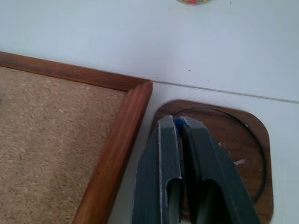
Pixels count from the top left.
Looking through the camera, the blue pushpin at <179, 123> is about 87 mm away.
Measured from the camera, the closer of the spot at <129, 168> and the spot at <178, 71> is the spot at <129, 168>.
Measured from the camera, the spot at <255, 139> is 151 mm away.
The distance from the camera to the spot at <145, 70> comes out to 201 mm.
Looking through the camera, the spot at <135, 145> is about 156 mm away.
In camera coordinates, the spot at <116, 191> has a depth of 134 mm.
